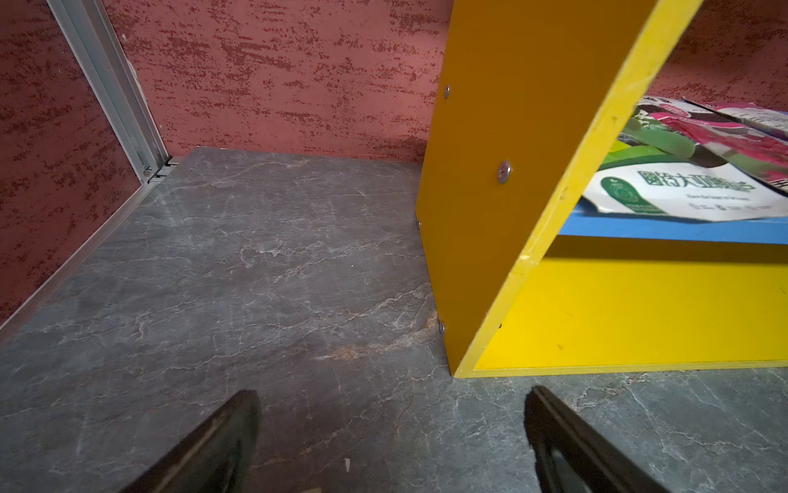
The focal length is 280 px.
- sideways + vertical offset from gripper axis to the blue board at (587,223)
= right: 3.2 in; up: 1.7 in
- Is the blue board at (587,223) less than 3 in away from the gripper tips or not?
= no
